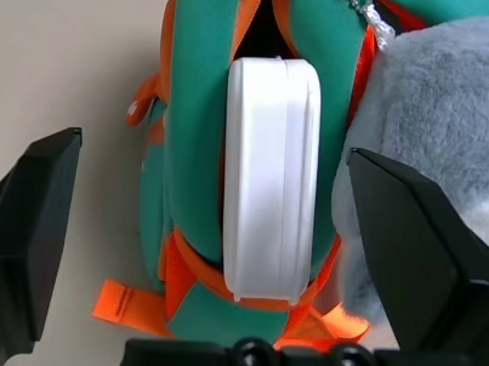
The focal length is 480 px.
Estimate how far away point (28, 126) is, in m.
0.394
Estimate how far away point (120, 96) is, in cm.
42.4
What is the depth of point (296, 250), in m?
0.162
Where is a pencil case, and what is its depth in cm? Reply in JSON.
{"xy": [269, 176], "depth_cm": 15.7}
